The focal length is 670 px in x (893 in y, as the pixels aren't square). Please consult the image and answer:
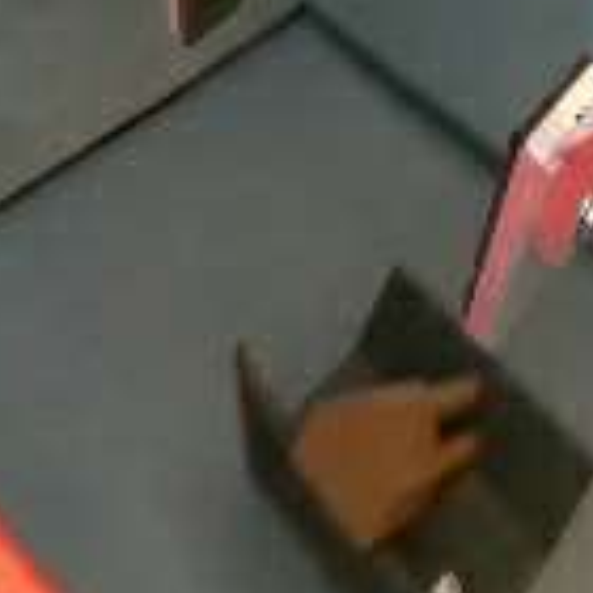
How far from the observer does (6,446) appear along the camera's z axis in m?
0.332

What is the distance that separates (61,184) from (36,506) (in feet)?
0.563

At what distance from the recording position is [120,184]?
16.76 inches

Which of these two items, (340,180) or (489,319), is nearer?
(489,319)

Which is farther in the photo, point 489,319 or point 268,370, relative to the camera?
point 268,370

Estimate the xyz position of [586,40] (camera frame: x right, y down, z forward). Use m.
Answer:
(0.176, -0.117, 0.398)

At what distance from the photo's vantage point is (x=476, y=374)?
1.034 ft

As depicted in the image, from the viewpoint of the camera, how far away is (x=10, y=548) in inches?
10.08

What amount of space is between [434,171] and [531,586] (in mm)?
208

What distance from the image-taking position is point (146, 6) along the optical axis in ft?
1.474

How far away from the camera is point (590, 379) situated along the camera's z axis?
35.0 centimetres

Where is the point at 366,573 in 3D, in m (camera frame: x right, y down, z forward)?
(0.027, 0.080, 0.256)

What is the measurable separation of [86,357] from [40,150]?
0.122 m

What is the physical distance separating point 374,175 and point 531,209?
0.329m

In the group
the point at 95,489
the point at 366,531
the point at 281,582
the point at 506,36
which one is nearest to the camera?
the point at 366,531

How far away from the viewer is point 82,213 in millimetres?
413

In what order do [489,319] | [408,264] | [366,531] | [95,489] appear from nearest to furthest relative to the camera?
[489,319], [366,531], [95,489], [408,264]

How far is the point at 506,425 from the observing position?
30.7 centimetres

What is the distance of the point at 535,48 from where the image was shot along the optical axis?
0.414m

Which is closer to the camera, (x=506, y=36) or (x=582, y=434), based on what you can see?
(x=582, y=434)

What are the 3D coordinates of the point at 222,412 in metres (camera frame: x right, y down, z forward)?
(-0.038, 0.044, 0.341)

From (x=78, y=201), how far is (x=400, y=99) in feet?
0.739

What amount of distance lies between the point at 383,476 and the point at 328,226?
0.629ft
